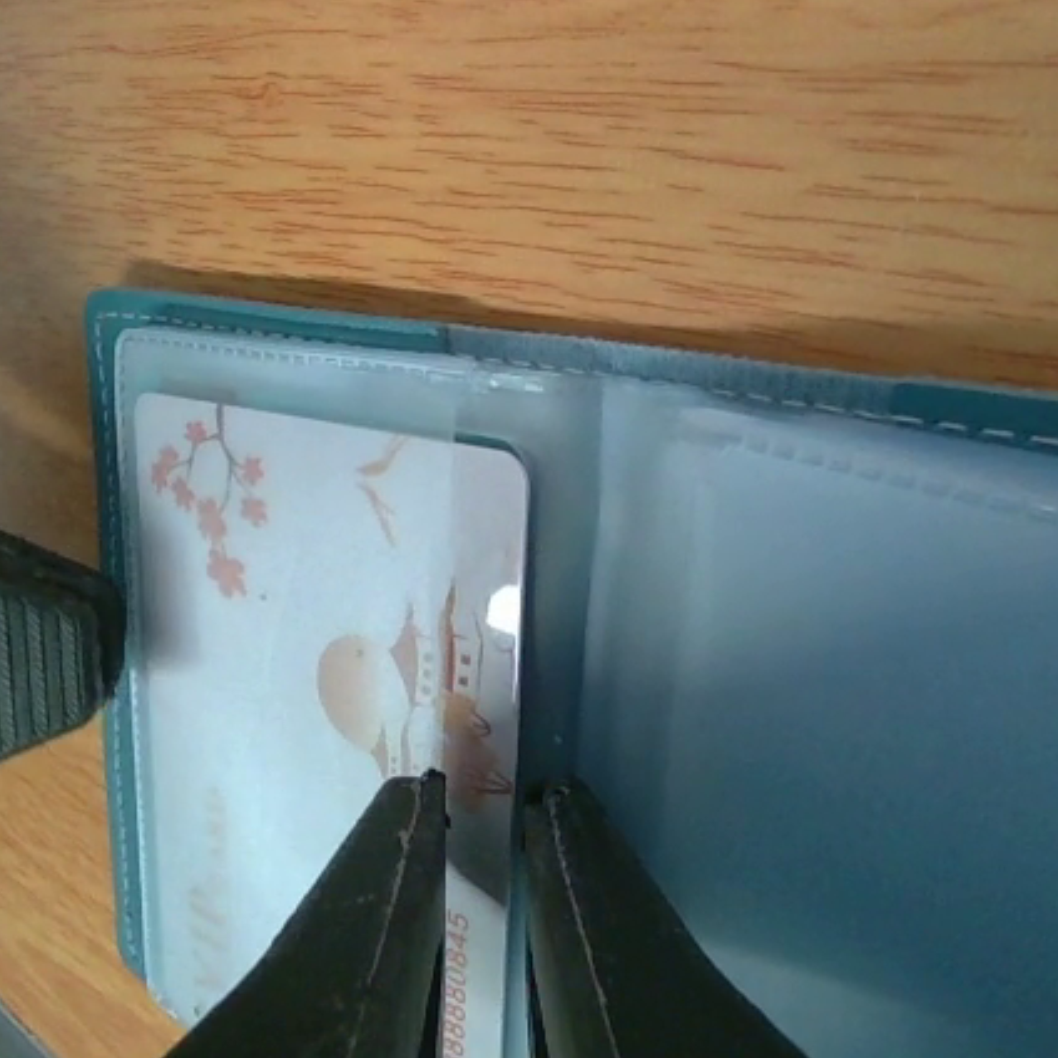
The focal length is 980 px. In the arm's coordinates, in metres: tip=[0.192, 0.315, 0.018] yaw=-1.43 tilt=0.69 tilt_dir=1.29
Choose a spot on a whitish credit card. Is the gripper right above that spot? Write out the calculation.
Whitish credit card: pixel (287, 641)
Spot straight below the gripper: (484, 830)
Error right in the picture ≈ -0.025 m
Error up in the picture ≈ 0.015 m
Picture right, in the arm's axes = (cos(yaw), sin(yaw)) = (cos(-1.43), sin(-1.43)) = (0.140, -0.990)
Picture up, in the arm's axes = (-sin(yaw), cos(yaw)) = (0.990, 0.140)
Move = error right * picture right + error up * picture up = -0.025 * (0.140, -0.990) + 0.015 * (0.990, 0.140) = (0.011, 0.027) m
Target = tip + move = (0.192, 0.315) + (0.011, 0.027) = (0.203, 0.342) m
Distance to move = sqrt(0.011^2 + 0.027^2) = 0.029 m
Lined up (within 0.02 m)? 0.029 >= 0.02, so no
